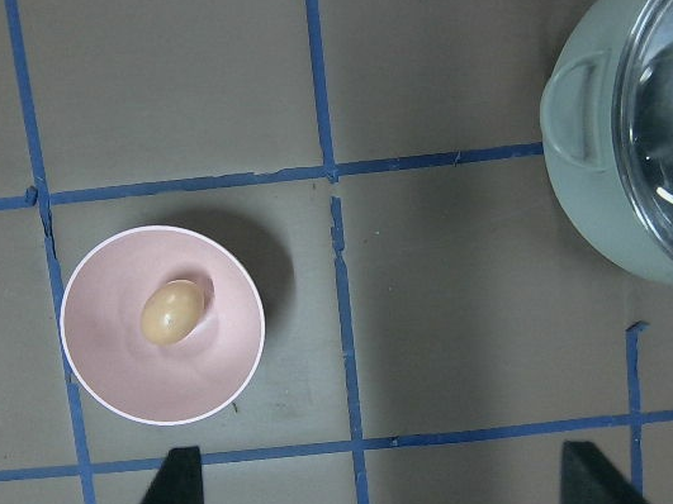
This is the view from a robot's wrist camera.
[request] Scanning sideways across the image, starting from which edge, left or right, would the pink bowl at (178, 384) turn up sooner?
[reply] left
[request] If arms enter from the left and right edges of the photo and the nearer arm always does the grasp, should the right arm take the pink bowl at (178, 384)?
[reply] no
